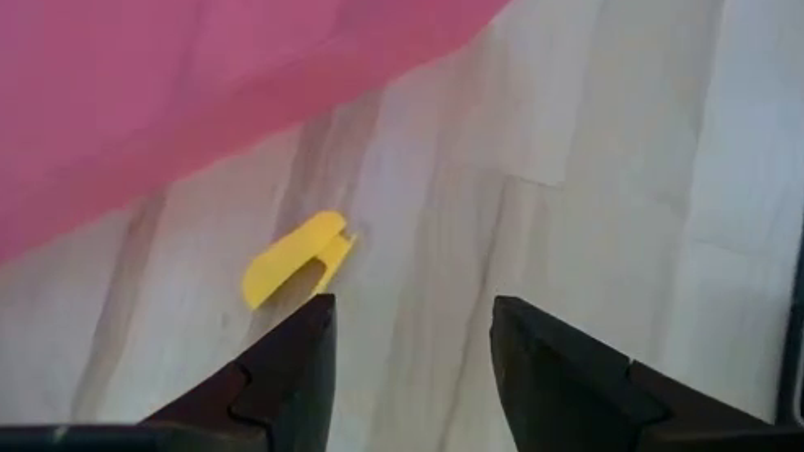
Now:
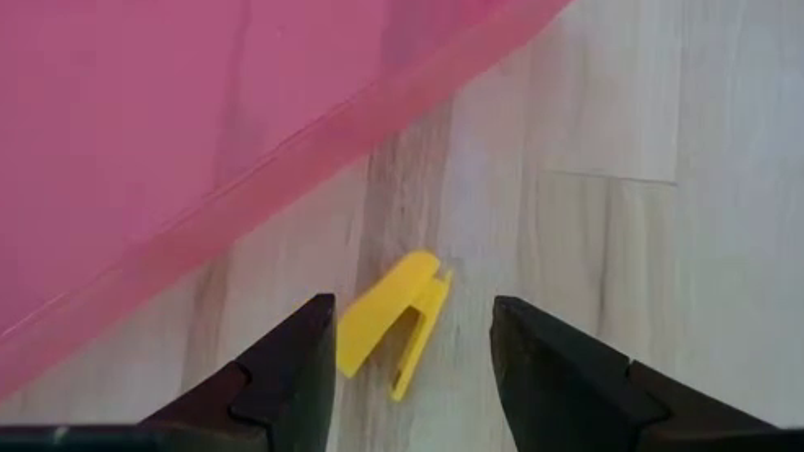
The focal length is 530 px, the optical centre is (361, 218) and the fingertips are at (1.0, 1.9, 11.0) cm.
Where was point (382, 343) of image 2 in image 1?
[286, 284]
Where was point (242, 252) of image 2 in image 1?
[176, 192]
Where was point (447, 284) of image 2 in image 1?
[351, 243]
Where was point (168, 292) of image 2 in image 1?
[103, 221]
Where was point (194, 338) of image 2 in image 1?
[122, 265]
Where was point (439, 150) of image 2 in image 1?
[365, 131]
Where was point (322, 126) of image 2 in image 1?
[272, 73]
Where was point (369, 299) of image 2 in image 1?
[282, 245]
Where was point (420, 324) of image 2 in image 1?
[322, 274]
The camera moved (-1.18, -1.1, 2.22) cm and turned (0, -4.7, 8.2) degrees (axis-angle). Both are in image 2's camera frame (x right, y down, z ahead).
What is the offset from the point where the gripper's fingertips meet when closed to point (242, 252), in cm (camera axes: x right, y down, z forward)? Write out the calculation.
Match in image 1: (176, 192)
Lens distortion: small
Corrected for the turn = (176, 192) rotated by (0, 4.7, -8.2) degrees = (222, 216)
Parallax in y = 216 − 252 = -36 px
Pixels from centre = 216 − 218 = -2 px
Depth = (focal length × move down − pixels from centre × move ahead) ÷ parallax = (530 × (-1.1) − (-2) × 2.22) ÷ (-36) = (-583 − (-4.44)) ÷ (-36) = -578.56 ÷ (-36) = 16.1 cm
Right of the camera = (x − centre x) × depth ÷ focal length = (242 − 361) × 16.1 ÷ 530 = -3.6 cm
Down from the camera = (y − centre y) × depth ÷ focal length = (252 − 218) × 16.1 ÷ 530 = 1.0 cm
Offset = (right, down, depth) − fingertips = (-3.6, 1.0, 16.1) − (1.0, 1.9, 11.0) = (-4.6, -0.9, 5.1) cm
If I closed now, would that point be between the fingertips? no
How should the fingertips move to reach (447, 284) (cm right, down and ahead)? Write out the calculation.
Match in image 1: (351, 243)
Lens distortion: small
Corrected for the turn = (351, 243) rotated by (0, 4.7, -8.2) degrees = (398, 241)
Parallax in x = 398 − 447 = -49 px
Pixels from centre = 398 − 361 = 37 px
Depth = (focal length × move right − pixels from centre × move ahead) ÷ parallax = (530 × (-1.18) − 37 × 2.22) ÷ (-49) = (-625.4 − 82.14) ÷ (-49) = -707.54 ÷ (-49) = 14.4 cm
Right of the camera = (x − centre x) × depth ÷ focal length = (447 − 361) × 14.4 ÷ 530 = 2.3 cm
Down from the camera = (y − centre y) × depth ÷ focal length = (284 − 218) × 14.4 ÷ 530 = 1.8 cm
Offset = (right, down, depth) − fingertips = (2.3, 1.8, 14.4) − (1.0, 1.9, 11.0) = (1.3, -0.1, 3.4) cm
If I closed now, would that point be between the fingertips? no
